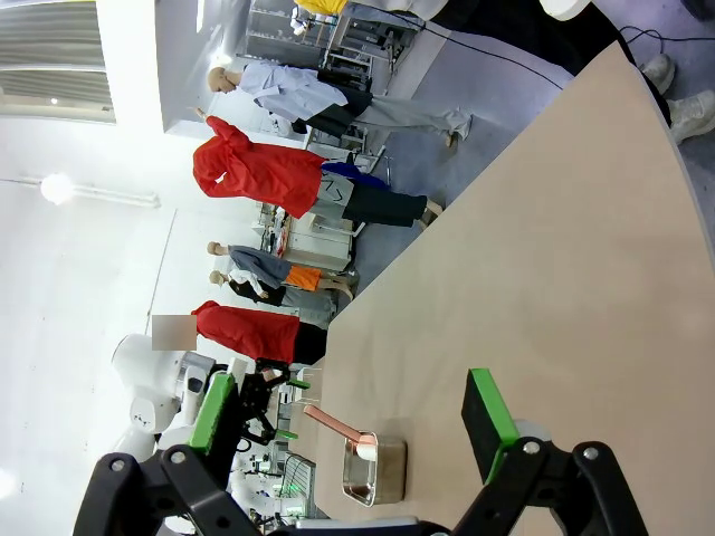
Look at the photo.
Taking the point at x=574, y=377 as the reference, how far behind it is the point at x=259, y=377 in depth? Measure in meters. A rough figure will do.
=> 0.31 m.
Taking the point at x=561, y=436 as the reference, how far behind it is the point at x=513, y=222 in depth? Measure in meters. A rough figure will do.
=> 0.15 m.
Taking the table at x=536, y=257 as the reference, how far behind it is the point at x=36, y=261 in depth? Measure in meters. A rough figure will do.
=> 3.74 m.
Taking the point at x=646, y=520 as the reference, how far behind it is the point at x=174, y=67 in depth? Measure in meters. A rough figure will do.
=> 3.05 m.
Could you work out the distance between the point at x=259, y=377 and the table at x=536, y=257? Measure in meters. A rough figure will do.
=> 0.46 m.
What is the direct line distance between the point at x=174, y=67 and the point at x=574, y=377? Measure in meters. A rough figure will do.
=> 4.11 m.
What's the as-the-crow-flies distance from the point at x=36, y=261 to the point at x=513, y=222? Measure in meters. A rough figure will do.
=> 5.79 m.
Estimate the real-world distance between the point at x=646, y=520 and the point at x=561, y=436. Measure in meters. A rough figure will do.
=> 0.13 m.
